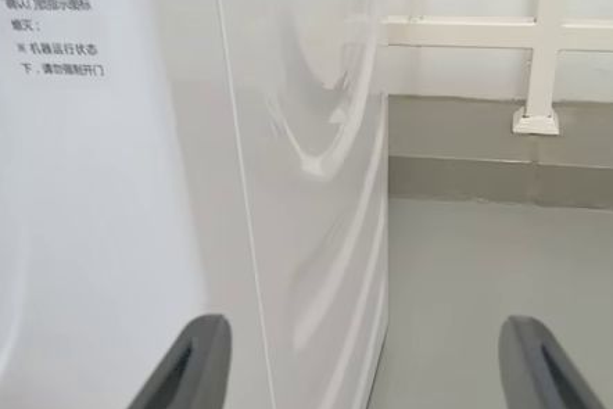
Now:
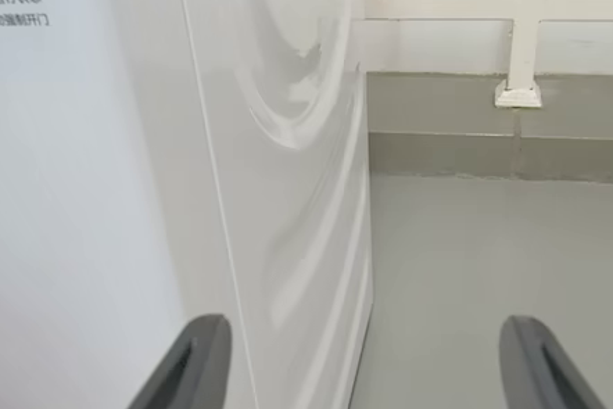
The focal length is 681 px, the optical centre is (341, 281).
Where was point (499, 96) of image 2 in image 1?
[517, 122]
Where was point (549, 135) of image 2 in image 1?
[566, 162]
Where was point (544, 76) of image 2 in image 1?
[562, 104]
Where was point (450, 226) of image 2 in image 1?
[465, 250]
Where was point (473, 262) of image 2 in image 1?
[488, 287]
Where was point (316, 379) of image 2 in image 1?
[332, 401]
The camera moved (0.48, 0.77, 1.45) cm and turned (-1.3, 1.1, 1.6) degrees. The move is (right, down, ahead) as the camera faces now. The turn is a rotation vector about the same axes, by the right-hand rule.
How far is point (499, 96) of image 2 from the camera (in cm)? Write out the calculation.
Match in image 1: (517, 122)
Lens distortion: small
Without the rotation = (517, 122) rotated by (1.3, -1.1, -1.6) degrees = (499, 102)
Shift in y = 102 - 96 = 6 px, too small to triangulate
Estimated depth ~ 116.9 cm
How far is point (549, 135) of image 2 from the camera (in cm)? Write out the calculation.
Match in image 1: (566, 162)
Lens distortion: small
Without the rotation = (566, 162) rotated by (1.3, -1.1, -1.6) degrees = (549, 141)
Shift in y = 141 - 135 = 6 px, too small to triangulate
Estimated depth ~ 108.9 cm
